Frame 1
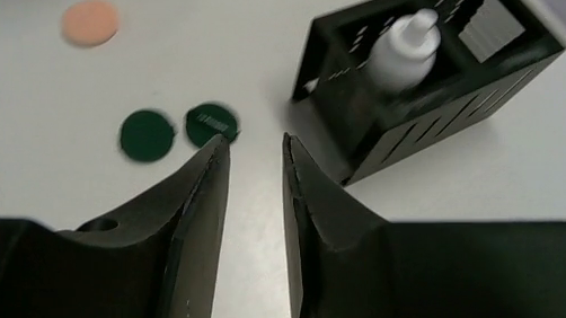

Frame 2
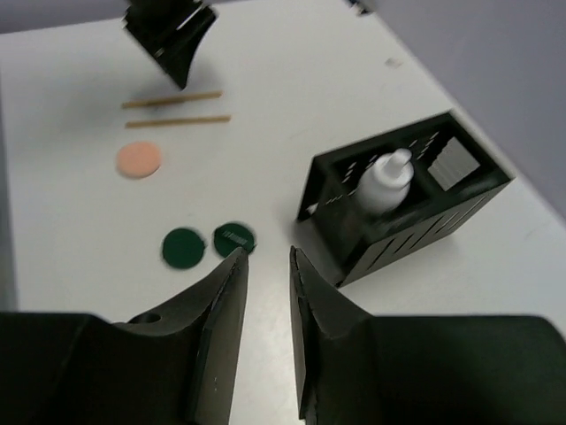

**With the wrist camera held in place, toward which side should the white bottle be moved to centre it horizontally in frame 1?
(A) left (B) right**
A

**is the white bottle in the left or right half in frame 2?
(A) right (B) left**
A

